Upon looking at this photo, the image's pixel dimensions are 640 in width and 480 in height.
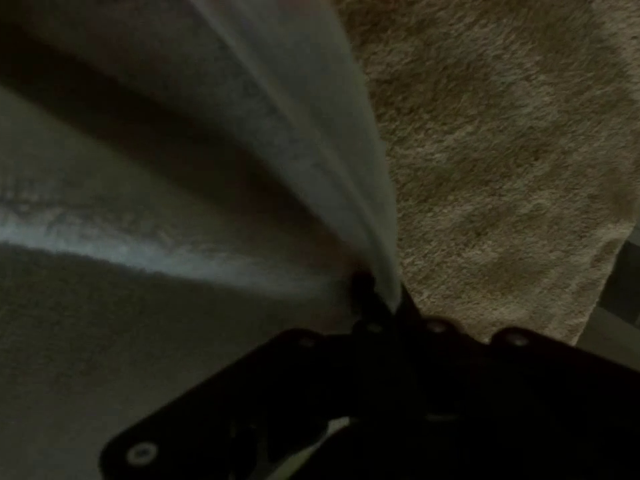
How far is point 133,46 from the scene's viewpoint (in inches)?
4.83

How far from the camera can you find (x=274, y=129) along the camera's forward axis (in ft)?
0.47

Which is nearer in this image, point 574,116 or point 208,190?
point 208,190

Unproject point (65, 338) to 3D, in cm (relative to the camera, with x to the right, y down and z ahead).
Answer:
(-7.9, 3.1, 14.8)

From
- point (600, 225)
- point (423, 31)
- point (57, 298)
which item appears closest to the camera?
point (57, 298)

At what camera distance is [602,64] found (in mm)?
278

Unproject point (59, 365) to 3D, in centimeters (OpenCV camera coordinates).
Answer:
(-8.3, 4.0, 15.0)

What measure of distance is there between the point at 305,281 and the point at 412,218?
0.09m

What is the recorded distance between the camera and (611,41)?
272mm

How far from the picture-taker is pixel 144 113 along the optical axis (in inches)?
5.30

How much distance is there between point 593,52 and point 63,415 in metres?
0.30

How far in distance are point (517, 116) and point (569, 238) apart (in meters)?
0.14

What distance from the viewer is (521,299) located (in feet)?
1.18

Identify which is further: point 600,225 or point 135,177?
point 600,225

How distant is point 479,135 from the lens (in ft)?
0.80

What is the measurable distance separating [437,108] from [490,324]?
193mm

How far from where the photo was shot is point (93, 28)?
0.385ft

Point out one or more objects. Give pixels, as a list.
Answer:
- cloth [328,167]
